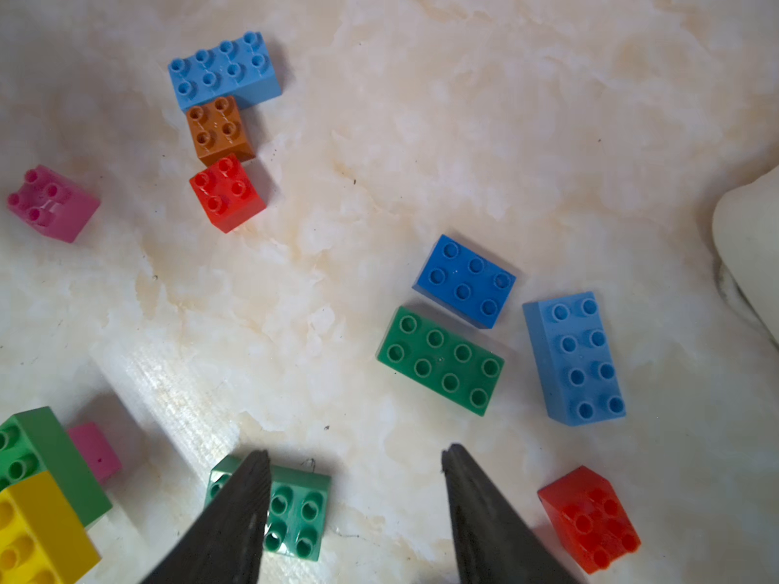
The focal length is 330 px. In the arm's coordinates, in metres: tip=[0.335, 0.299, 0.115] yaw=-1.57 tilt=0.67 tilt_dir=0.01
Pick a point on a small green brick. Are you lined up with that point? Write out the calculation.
Small green brick: at (300, 510)
Spot straight below the gripper: (362, 413)
Error right in the image ≈ -0.032 m
Error up in the image ≈ -0.043 m
Image right, in the arm's axes = (cos(yaw), sin(yaw)) = (cos(-1.57), sin(-1.57)) = (0.001, -1.000)
Image up, in the arm's axes = (-sin(yaw), cos(yaw)) = (1.000, 0.001)
Move = error right × image right + error up × image up = -0.032 × (0.001, -1.000) + (-0.043) × (1.000, 0.001) = (-0.043, 0.032) m
Target = tip + move = (0.335, 0.299) + (-0.043, 0.032) = (0.292, 0.331) m
Distance to move = √((-0.043)² + 0.032²) = 0.054 m
Lined up (within 0.02 m)? 0.054 ≥ 0.02, so no
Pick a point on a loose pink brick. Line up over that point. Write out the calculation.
Loose pink brick: at (51, 201)
Spot straight below the gripper: (362, 413)
Error right in the image ≈ -0.191 m
Error up in the image ≈ 0.115 m
Image right, in the arm's axes = (cos(yaw), sin(yaw)) = (cos(-1.57), sin(-1.57)) = (0.001, -1.000)
Image up, in the arm's axes = (-sin(yaw), cos(yaw)) = (1.000, 0.001)
Move = error right × image right + error up × image up = -0.191 × (0.001, -1.000) + 0.115 × (1.000, 0.001) = (0.115, 0.191) m
Target = tip + move = (0.335, 0.299) + (0.115, 0.191) = (0.450, 0.490) m
Distance to move = √(0.115² + 0.191²) = 0.223 m
Already lined up (within 0.02 m)? 0.223 ≥ 0.02, so no
